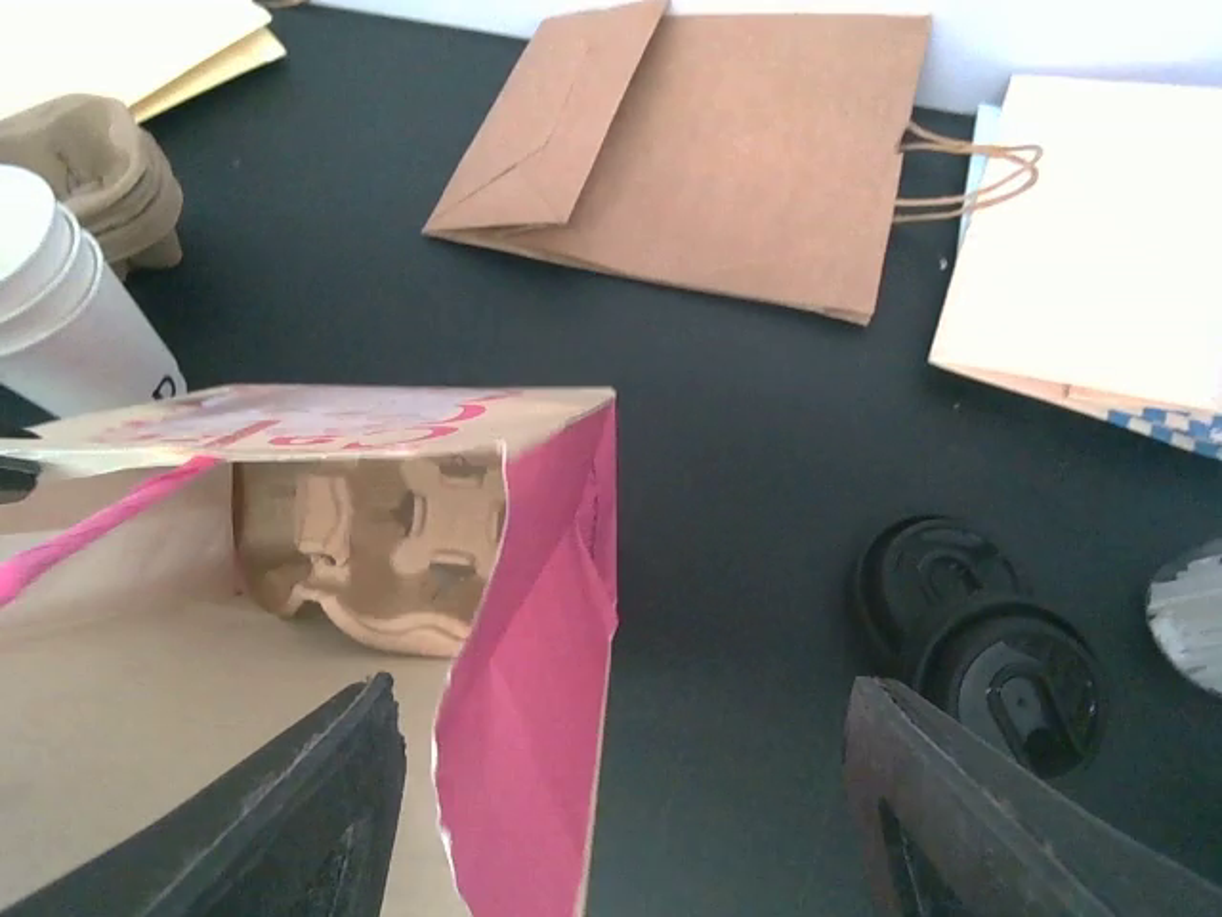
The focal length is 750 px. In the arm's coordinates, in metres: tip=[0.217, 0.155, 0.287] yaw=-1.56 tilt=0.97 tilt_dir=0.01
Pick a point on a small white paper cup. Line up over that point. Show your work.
Small white paper cup: at (67, 295)
Spot straight below the gripper: (627, 837)
Error right in the picture ≈ -0.263 m
Error up in the picture ≈ 0.223 m
Picture right, in the arm's axes = (cos(yaw), sin(yaw)) = (cos(-1.56), sin(-1.56)) = (0.011, -1.000)
Picture up, in the arm's axes = (-sin(yaw), cos(yaw)) = (1.000, 0.011)
Move = error right × picture right + error up × picture up = -0.263 × (0.011, -1.000) + 0.223 × (1.000, 0.011) = (0.220, 0.265) m
Goal = tip + move = (0.217, 0.155) + (0.220, 0.265) = (0.437, 0.420) m
Length of the move = √(0.220² + 0.265²) = 0.344 m
Lined up to begin with (within 0.02 m)? 0.344 ≥ 0.02, so no
